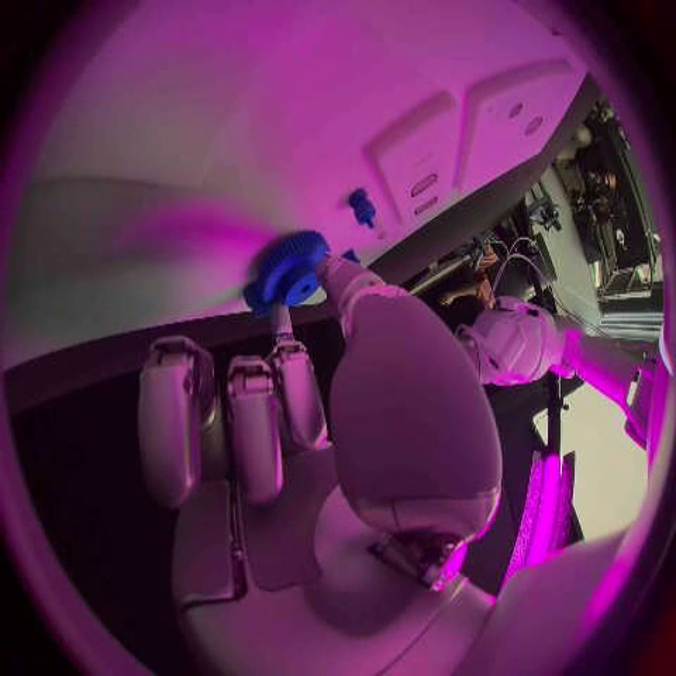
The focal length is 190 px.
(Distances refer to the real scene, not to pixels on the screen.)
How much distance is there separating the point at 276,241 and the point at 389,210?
9.9 centimetres

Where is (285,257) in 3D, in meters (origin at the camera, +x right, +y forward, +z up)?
(-0.032, 0.119, 0.043)

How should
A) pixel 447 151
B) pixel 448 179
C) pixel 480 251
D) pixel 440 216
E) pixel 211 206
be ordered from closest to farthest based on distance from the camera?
1. pixel 211 206
2. pixel 447 151
3. pixel 448 179
4. pixel 440 216
5. pixel 480 251

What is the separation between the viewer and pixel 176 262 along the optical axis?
0.080m

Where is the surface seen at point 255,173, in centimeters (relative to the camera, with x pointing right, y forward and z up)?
(-3.3, 6.6, 5.7)

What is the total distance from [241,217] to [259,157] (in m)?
0.031

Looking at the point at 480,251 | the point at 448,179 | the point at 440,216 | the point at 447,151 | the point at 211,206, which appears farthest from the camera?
the point at 480,251

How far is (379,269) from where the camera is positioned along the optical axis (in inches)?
12.36

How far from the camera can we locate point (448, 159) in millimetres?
97

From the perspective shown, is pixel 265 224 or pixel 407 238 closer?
pixel 265 224

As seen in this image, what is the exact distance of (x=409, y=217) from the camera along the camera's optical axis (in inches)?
6.25

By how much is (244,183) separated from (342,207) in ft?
0.236

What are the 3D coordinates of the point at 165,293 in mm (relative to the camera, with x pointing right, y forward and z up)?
(-108, 93, 23)

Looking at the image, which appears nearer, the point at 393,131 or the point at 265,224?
the point at 393,131

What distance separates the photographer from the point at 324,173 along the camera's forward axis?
0.086 metres

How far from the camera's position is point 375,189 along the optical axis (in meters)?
0.114

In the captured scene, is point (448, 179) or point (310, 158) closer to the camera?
point (310, 158)

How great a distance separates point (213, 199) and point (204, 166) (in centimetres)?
1.6

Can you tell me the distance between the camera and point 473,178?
135 millimetres

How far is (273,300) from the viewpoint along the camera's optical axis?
14.6 centimetres

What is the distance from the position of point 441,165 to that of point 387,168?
2.04 inches

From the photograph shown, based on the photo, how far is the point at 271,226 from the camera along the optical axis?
102 mm

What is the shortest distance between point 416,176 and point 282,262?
0.340ft
